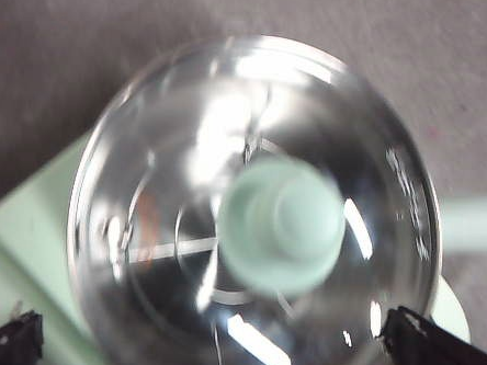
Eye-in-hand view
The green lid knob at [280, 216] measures 4.4 centimetres across.
